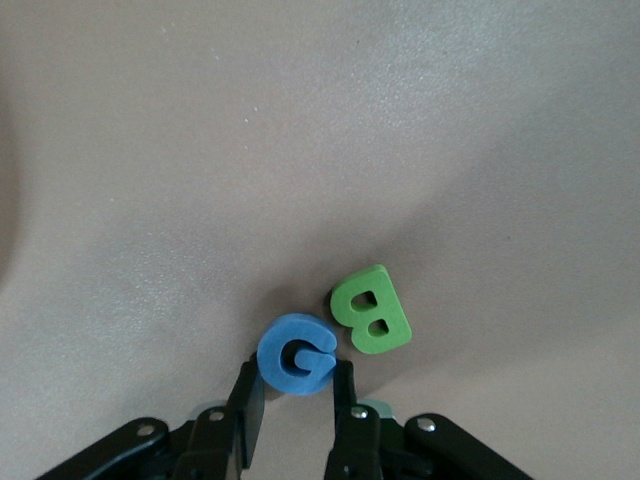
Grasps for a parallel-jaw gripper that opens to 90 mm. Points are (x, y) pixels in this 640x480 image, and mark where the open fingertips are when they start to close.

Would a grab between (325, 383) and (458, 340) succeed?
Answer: No

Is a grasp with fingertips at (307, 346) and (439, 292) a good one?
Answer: Yes

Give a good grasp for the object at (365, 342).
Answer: [[311, 332], [425, 286]]

